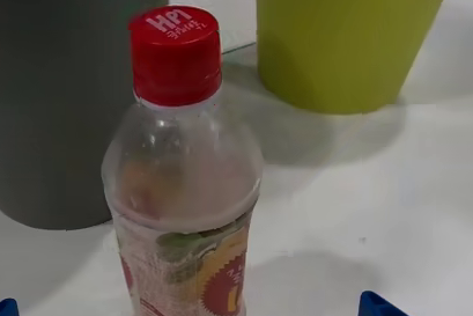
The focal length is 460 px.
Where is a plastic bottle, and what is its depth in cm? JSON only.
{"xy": [184, 195], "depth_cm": 16.8}
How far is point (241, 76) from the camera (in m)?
0.509
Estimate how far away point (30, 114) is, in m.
0.268
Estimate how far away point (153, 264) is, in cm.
19.7
